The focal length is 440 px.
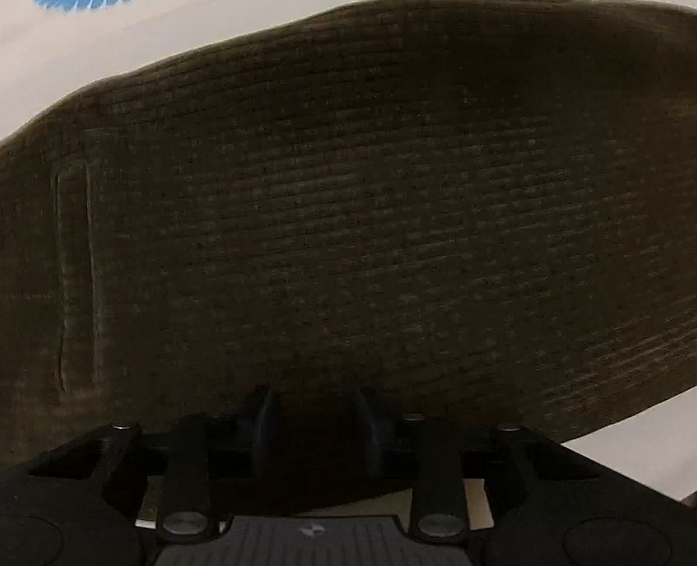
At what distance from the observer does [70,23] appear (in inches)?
8.99

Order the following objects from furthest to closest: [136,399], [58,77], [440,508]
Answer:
[58,77] > [136,399] > [440,508]

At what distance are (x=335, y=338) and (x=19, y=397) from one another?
14.5 centimetres

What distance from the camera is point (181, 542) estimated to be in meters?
0.053

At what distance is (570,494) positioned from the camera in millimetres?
64

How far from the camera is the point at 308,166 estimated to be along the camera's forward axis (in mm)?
163

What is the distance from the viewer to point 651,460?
0.537 ft

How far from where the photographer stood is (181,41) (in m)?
0.219

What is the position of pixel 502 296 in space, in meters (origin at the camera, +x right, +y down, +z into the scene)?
(0.058, 0.005, 0.156)

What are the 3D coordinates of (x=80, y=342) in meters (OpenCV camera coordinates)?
(-0.109, 0.024, 0.152)

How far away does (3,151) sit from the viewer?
152 mm

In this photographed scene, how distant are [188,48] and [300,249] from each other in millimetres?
159

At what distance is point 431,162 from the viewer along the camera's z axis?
0.163 metres

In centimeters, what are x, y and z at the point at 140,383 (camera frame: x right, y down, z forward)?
(-8.0, 3.9, 15.0)

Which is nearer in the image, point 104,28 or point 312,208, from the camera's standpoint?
point 312,208

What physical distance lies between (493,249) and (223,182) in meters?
0.107

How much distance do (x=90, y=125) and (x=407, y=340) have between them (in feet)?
0.534

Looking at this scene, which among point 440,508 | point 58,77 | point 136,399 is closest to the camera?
point 440,508

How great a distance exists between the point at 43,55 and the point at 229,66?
19.3cm

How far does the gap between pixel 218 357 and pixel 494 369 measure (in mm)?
102

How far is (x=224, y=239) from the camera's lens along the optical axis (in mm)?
159

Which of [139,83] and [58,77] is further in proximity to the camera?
[58,77]

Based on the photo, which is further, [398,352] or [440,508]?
[398,352]
